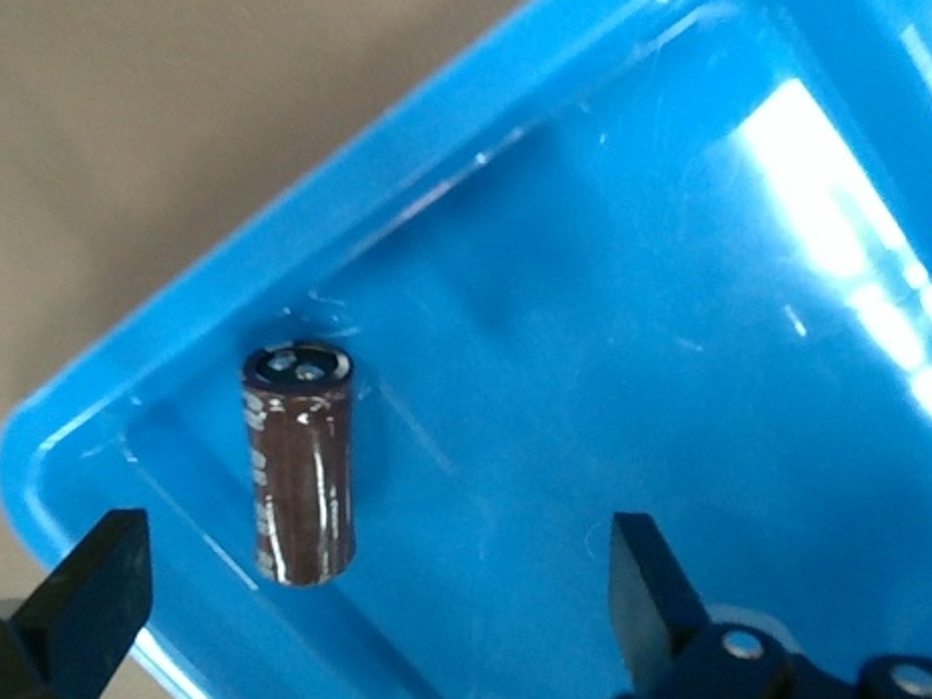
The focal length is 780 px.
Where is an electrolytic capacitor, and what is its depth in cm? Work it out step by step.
Position in the image: (302, 466)
Opposite edges: (297, 343), (297, 587)
Apparent span = 587 - 343 = 244 px
True span ≈ 6.9 cm
Depth = focal length * true span / apparent span = 780 * 6.9 / 244 = 22.1 cm
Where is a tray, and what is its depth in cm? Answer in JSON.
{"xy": [484, 111], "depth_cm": 15.6}
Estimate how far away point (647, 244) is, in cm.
19.2
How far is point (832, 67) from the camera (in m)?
0.17
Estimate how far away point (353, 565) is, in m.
0.24
